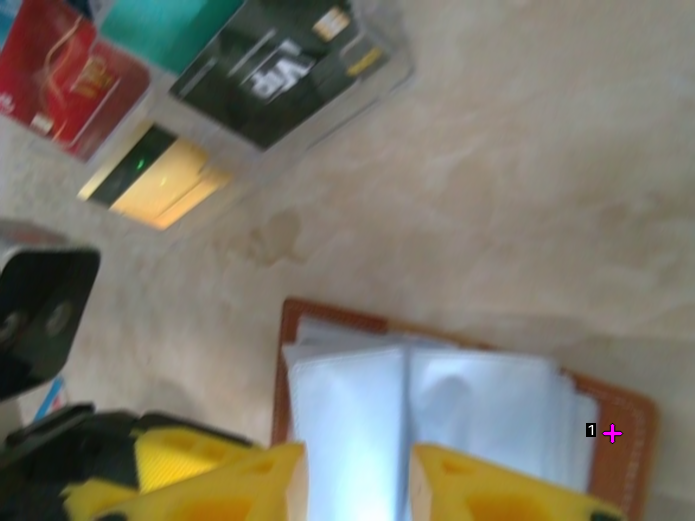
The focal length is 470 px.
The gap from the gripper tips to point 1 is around 0.08 meters.
